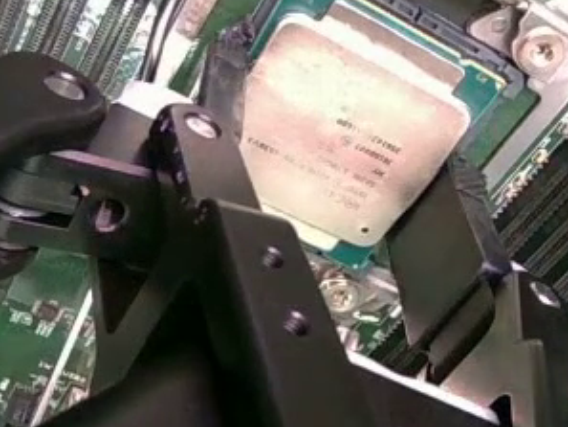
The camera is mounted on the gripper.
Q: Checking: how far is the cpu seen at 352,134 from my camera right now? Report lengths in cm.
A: 14.7
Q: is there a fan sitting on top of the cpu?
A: No, the top of the cpu is bare.
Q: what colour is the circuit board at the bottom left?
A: Green
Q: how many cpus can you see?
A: Just one
